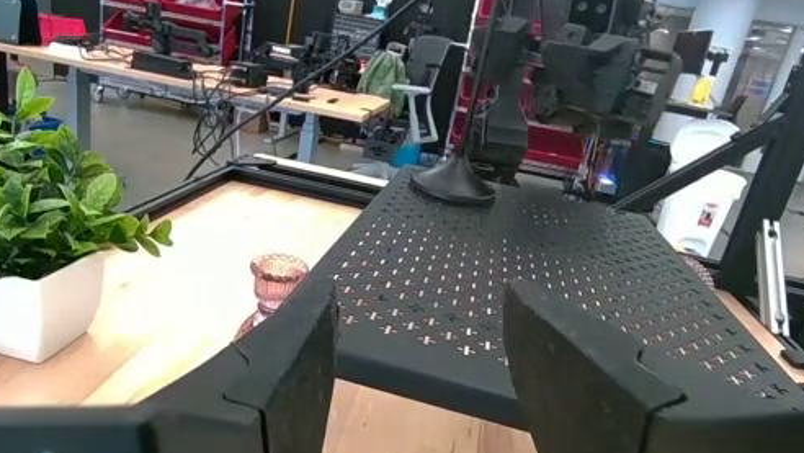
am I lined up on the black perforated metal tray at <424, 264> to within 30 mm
Nope.
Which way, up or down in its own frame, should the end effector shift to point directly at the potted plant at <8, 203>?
down
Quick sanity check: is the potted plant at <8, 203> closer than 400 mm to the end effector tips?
Yep.
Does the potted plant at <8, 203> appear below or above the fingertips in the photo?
Above.
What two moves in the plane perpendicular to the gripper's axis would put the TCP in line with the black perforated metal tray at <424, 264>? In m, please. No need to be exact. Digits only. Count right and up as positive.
0.02, -0.07
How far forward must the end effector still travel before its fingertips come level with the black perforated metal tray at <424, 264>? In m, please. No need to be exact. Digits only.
0.16
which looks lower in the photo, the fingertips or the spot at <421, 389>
The spot at <421, 389>.
